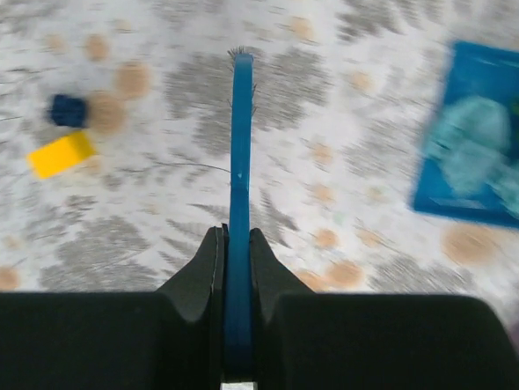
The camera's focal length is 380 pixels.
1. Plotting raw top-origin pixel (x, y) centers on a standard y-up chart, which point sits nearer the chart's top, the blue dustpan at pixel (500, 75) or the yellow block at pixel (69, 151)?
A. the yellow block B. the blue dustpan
A
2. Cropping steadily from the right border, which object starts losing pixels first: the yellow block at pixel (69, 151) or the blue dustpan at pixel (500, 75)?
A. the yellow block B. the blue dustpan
B
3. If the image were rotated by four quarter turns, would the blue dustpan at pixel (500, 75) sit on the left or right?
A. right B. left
A
